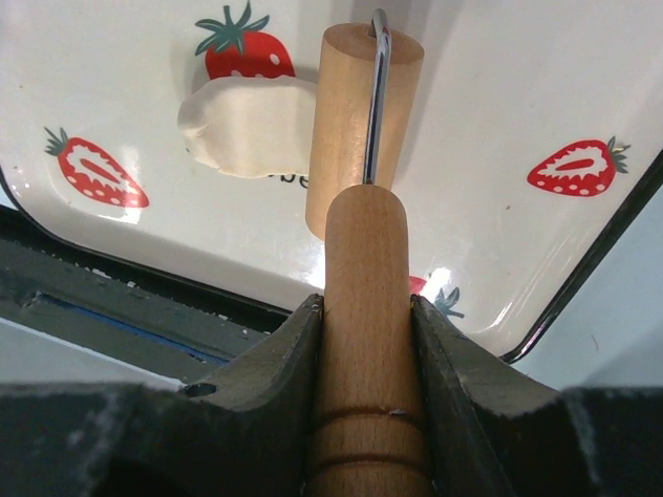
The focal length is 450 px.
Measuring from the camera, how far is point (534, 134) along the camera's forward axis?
0.669 ft

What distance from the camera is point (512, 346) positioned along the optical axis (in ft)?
0.952

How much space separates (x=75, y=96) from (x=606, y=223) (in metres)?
0.296

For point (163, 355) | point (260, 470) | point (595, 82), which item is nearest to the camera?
point (260, 470)

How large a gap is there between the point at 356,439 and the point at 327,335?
0.032 m

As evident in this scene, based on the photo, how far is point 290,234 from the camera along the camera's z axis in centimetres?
28.8

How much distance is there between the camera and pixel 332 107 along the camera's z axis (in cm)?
18.0

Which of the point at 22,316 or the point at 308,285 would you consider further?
the point at 22,316

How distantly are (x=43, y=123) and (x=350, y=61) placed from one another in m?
0.214

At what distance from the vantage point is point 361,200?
153mm

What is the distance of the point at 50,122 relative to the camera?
281 millimetres

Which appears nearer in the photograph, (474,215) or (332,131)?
(332,131)

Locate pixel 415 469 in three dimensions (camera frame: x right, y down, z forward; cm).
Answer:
(1.8, 4.8, 9.5)

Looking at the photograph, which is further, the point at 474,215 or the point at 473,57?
the point at 474,215

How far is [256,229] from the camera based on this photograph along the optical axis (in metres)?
0.292

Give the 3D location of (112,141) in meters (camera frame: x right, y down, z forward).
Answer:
(-0.128, -0.063, 0.278)

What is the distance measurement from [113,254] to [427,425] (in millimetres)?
302

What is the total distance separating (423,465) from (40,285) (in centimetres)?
40.5

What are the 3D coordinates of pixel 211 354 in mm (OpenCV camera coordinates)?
(-103, 93, 402)

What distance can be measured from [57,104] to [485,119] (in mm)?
239

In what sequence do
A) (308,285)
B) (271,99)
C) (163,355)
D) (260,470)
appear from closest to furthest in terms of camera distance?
(260,470) → (271,99) → (308,285) → (163,355)

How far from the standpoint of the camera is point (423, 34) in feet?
0.627

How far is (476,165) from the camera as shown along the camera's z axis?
22.2 centimetres
